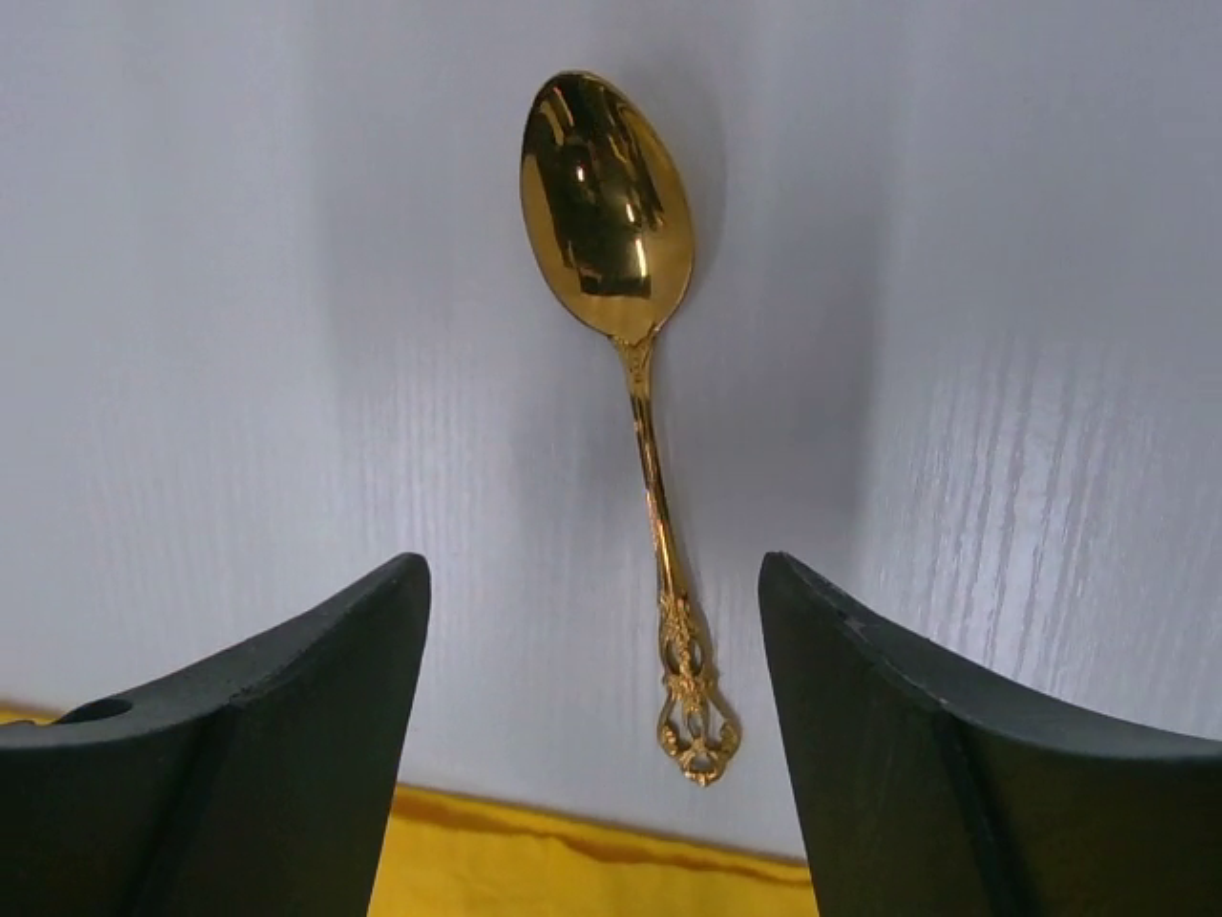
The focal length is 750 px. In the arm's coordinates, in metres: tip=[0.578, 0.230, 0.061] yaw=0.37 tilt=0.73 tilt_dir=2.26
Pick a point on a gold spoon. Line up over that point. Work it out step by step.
Gold spoon: at (604, 201)
Where the gripper would land: (628, 527)
Gap right in the image ~ -0.001 m
Gap up in the image ~ 0.070 m
Image right, in the arm's axes = (cos(yaw), sin(yaw)) = (cos(0.37), sin(0.37)) = (0.932, 0.362)
Image up, in the arm's axes = (-sin(yaw), cos(yaw)) = (-0.362, 0.932)
Move = gap right * image right + gap up * image up = -0.001 * (0.932, 0.362) + 0.070 * (-0.362, 0.932) = (-0.026, 0.065) m
Goal = tip + move = (0.578, 0.230) + (-0.026, 0.065) = (0.552, 0.295) m
Length of the move = sqrt((-0.026)**2 + 0.065**2) = 0.070 m
Lined up before the move (within 0.02 m)? 0.070 >= 0.02, so no
